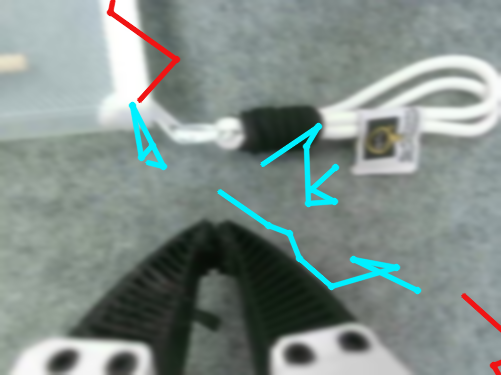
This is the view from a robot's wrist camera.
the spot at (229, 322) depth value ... 0.143 metres
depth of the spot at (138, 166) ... 0.139 metres
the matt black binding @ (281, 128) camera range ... 0.136 metres
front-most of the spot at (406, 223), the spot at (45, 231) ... The spot at (45, 231)
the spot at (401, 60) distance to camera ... 0.160 metres
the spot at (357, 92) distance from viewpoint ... 0.155 metres
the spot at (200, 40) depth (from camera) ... 0.146 metres
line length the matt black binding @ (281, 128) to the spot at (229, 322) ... 0.080 metres
